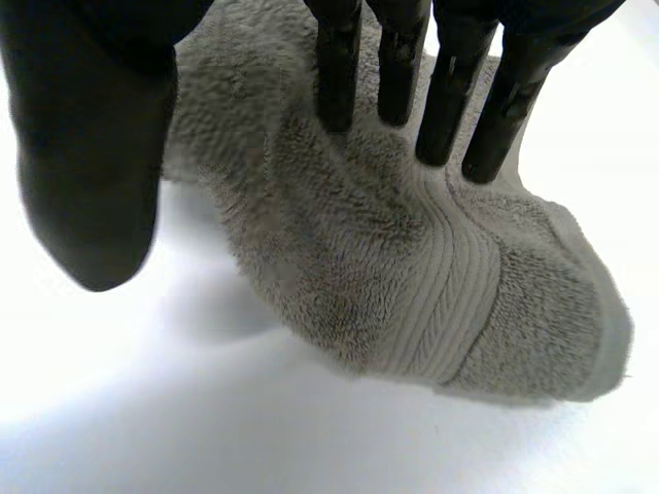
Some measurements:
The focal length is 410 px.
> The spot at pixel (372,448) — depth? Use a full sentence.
Seen from the camera, the spot at pixel (372,448) lies at a depth of 29.7cm.
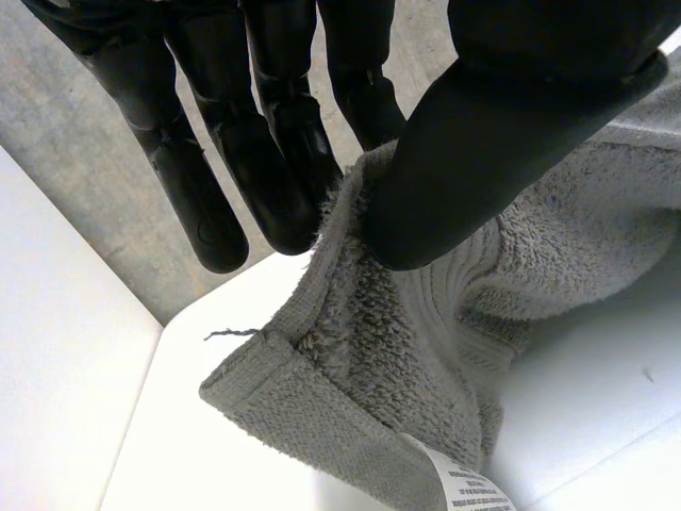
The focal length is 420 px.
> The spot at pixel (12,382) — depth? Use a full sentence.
Seen from the camera, the spot at pixel (12,382) lies at a depth of 38.6cm.
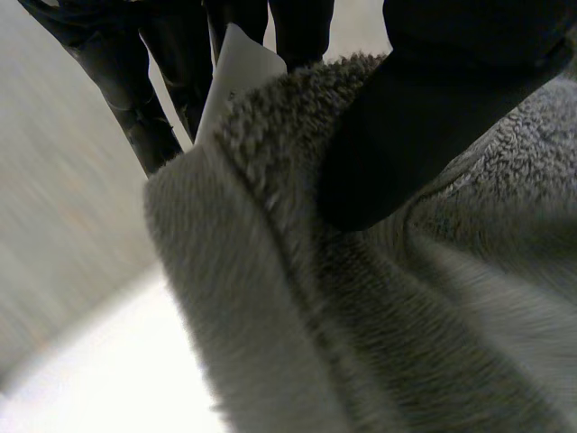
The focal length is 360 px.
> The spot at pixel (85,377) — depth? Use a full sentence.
Seen from the camera, the spot at pixel (85,377) lies at a depth of 47.0cm.
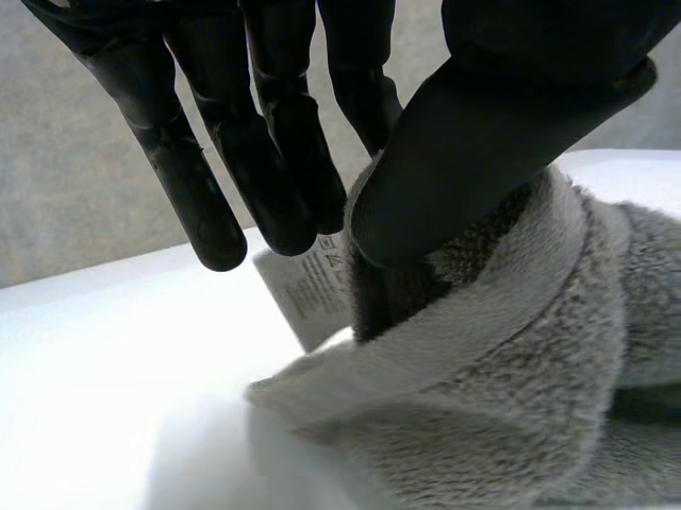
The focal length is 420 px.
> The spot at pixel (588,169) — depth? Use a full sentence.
Seen from the camera, the spot at pixel (588,169) lies at a depth of 74.7cm.
